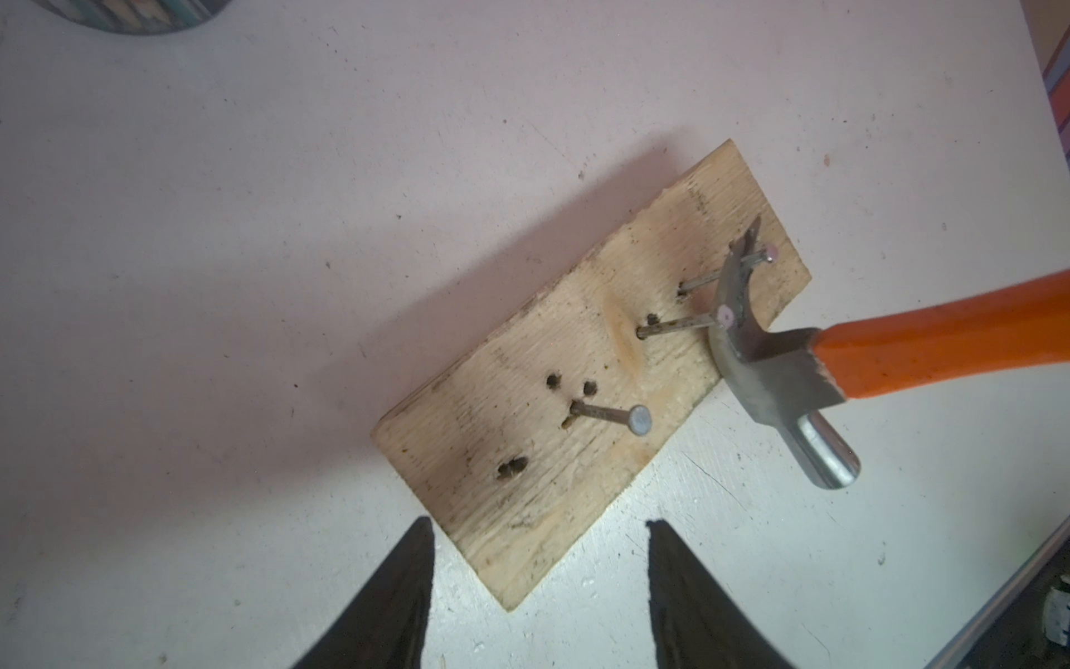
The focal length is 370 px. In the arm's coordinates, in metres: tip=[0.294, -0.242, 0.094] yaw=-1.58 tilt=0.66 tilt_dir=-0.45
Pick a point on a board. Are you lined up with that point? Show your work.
Board: pixel (514, 475)
Going straight down, the gripper lands at: (499, 492)
Offset right in the image ≈ 0.006 m
Offset up in the image ≈ 0.005 m
Image right, in the arm's axes = (cos(yaw), sin(yaw)) = (cos(-1.58), sin(-1.58)) = (-0.009, -1.000)
Image up, in the arm's axes = (-sin(yaw), cos(yaw)) = (1.000, -0.009)
Move = offset right · image right + offset up · image up = 0.006 · (-0.009, -1.000) + 0.005 · (1.000, -0.009) = (0.005, -0.006) m
Goal = tip + move = (0.294, -0.242) + (0.005, -0.006) = (0.299, -0.248) m
Distance to move = √(0.005² + (-0.006)²) = 0.008 m
Lined up (within 0.02 m)? 0.008 < 0.02, so yes
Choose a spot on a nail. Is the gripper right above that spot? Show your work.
Nail: pixel (637, 419)
Going straight down, the gripper lands at: (499, 492)
Offset right in the image ≈ 0.031 m
Offset up in the image ≈ 0.027 m
Image right, in the arm's axes = (cos(yaw), sin(yaw)) = (cos(-1.58), sin(-1.58)) = (-0.009, -1.000)
Image up, in the arm's axes = (-sin(yaw), cos(yaw)) = (1.000, -0.009)
Move = offset right · image right + offset up · image up = 0.031 · (-0.009, -1.000) + 0.027 · (1.000, -0.009) = (0.027, -0.031) m
Goal = tip + move = (0.294, -0.242) + (0.027, -0.031) = (0.321, -0.273) m
Distance to move = √(0.027² + (-0.031)²) = 0.041 m
Lined up (within 0.02 m)? 0.041 ≥ 0.02, so no
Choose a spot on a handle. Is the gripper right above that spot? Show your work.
Handle: pixel (975, 344)
Going straight down, the gripper lands at: (499, 492)
Offset right in the image ≈ 0.130 m
Offset up in the image ≈ 0.046 m
Image right, in the arm's axes = (cos(yaw), sin(yaw)) = (cos(-1.58), sin(-1.58)) = (-0.009, -1.000)
Image up, in the arm's axes = (-sin(yaw), cos(yaw)) = (1.000, -0.009)
Move = offset right · image right + offset up · image up = 0.130 · (-0.009, -1.000) + 0.046 · (1.000, -0.009) = (0.045, -0.130) m
Goal = tip + move = (0.294, -0.242) + (0.045, -0.130) = (0.339, -0.372) m
Distance to move = √(0.045² + (-0.130)²) = 0.138 m
Lined up (within 0.02 m)? 0.138 ≥ 0.02, so no
